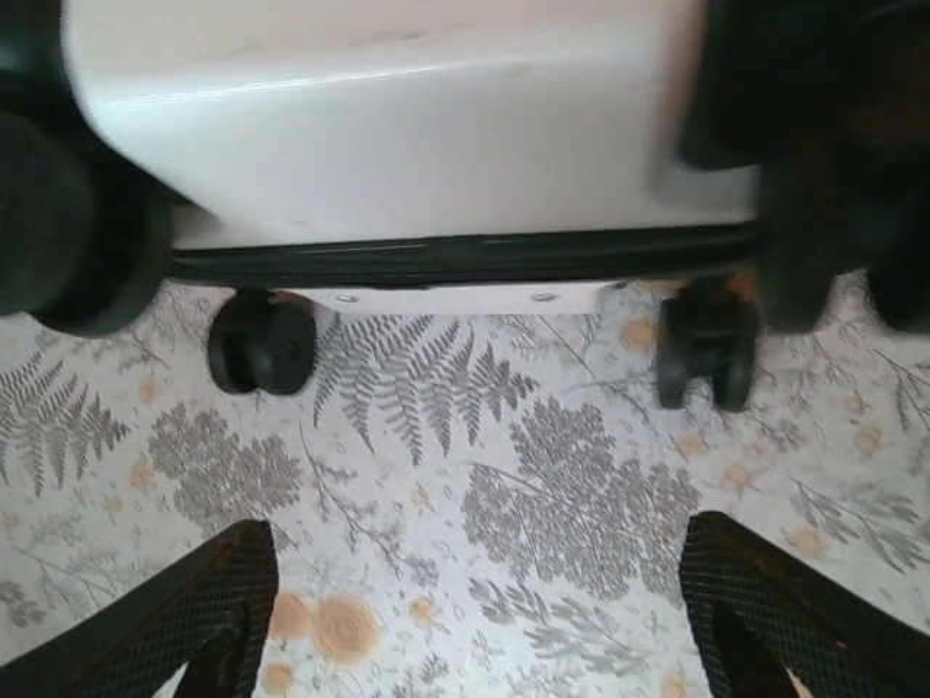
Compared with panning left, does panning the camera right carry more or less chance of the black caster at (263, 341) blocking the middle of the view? less
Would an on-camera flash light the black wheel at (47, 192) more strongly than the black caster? yes
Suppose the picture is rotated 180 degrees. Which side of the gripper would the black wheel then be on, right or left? right
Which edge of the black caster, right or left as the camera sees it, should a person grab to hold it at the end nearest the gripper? right
